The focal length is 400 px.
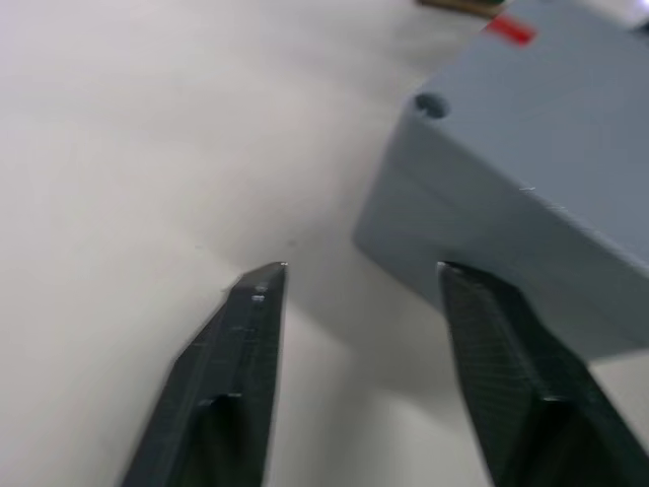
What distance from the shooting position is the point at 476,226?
85 mm

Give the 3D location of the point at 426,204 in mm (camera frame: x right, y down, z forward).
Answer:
(22, -9, 89)

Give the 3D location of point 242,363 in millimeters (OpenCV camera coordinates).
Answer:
(-13, 18, 61)

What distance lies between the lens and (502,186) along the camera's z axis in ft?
0.24

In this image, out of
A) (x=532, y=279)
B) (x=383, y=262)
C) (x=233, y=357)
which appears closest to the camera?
(x=233, y=357)

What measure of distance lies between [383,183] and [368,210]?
0.01 m

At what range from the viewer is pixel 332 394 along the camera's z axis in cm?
9.9

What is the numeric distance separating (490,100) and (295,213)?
0.07 metres

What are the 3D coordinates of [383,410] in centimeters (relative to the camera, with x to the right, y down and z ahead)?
(1.5, 4.2, 10.0)

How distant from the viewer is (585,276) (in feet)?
0.25

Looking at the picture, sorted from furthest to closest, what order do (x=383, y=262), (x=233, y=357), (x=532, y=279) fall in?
1. (x=383, y=262)
2. (x=532, y=279)
3. (x=233, y=357)

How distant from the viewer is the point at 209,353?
62mm

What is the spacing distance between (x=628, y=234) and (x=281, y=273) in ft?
0.22

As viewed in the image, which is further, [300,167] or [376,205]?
[300,167]

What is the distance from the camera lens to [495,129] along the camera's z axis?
0.249 feet

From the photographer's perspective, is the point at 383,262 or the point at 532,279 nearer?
the point at 532,279

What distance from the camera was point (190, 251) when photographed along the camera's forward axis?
0.11 metres

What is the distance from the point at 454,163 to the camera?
77mm

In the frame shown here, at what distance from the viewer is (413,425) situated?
0.10 metres

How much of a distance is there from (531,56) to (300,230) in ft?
0.25

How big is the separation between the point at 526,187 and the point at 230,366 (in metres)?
0.06

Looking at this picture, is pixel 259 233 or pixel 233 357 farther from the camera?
pixel 259 233

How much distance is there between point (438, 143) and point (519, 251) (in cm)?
2.9
